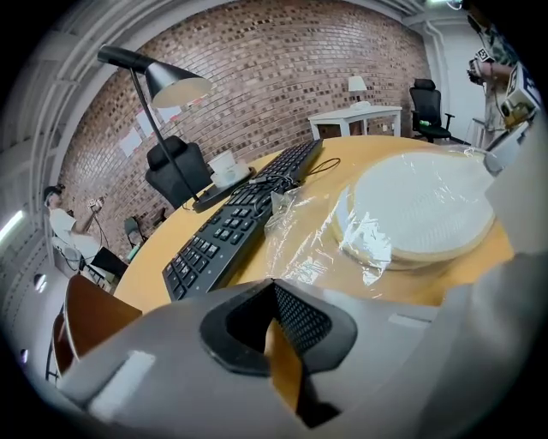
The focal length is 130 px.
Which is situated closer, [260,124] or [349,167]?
[349,167]

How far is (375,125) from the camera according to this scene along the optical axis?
133.4 cm

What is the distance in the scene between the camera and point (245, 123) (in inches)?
44.73

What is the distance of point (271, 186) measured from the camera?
0.630ft

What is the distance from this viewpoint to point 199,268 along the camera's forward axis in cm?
12.2

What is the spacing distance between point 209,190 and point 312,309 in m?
0.381

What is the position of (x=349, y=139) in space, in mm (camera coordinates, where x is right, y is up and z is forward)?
(237, 240, 328)

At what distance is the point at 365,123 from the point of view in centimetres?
124.2

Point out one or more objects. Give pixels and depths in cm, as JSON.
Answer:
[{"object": "plastic bag", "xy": [300, 231], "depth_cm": 14.2}]

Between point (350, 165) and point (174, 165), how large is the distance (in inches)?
15.13

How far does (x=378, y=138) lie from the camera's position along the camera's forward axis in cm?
27.5

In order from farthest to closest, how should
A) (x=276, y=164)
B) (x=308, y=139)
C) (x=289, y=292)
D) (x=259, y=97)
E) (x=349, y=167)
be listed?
(x=308, y=139)
(x=259, y=97)
(x=276, y=164)
(x=349, y=167)
(x=289, y=292)

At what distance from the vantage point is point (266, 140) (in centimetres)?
127.8

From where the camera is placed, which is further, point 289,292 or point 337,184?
point 337,184

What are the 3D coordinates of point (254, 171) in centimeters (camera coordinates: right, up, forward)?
(-5.3, 13.2, 36.3)

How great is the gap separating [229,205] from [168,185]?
3.469 feet

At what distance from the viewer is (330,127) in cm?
128.2

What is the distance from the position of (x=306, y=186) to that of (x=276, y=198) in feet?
0.237
